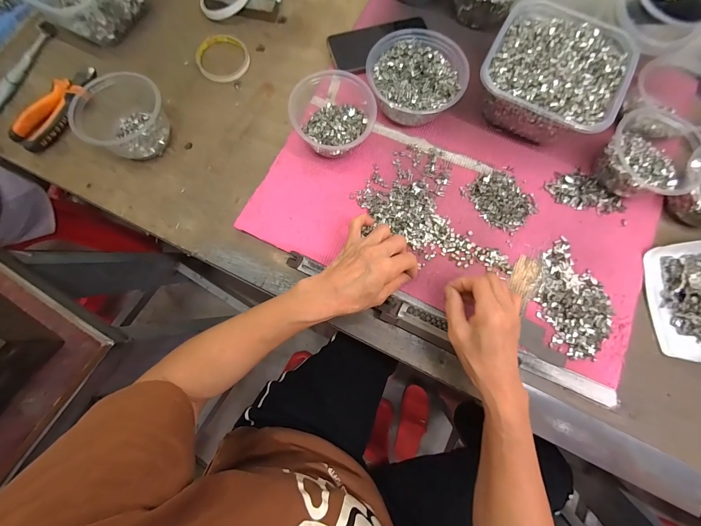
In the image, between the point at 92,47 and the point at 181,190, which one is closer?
the point at 181,190

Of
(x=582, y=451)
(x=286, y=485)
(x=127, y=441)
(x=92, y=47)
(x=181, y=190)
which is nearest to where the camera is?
(x=127, y=441)

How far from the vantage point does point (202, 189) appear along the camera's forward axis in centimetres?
43.5

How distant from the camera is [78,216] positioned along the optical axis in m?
0.807

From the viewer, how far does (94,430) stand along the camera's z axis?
0.833 ft

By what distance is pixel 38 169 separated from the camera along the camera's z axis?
43.2 cm

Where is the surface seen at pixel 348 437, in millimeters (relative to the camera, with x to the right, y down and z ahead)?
(-4, 316, 544)

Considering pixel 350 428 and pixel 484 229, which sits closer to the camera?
pixel 484 229

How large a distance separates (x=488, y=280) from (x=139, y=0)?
67.1cm

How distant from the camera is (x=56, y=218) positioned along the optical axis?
749 millimetres

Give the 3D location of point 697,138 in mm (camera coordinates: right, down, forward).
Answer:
(442, -159, 383)

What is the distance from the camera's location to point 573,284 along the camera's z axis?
1.270ft

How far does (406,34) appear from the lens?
1.385 feet

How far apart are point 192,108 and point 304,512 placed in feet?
1.779

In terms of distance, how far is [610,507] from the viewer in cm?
73.7

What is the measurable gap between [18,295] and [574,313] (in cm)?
74.5

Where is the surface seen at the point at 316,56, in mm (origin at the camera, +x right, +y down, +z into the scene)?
(-57, -343, 499)

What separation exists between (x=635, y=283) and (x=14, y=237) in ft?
3.838

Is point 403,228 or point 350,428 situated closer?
point 403,228

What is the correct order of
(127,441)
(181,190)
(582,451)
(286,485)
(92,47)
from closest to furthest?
(127,441)
(286,485)
(582,451)
(181,190)
(92,47)

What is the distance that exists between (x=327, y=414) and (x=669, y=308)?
53.3 cm

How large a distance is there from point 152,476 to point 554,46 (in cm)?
64.2

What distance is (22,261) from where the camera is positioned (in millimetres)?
523
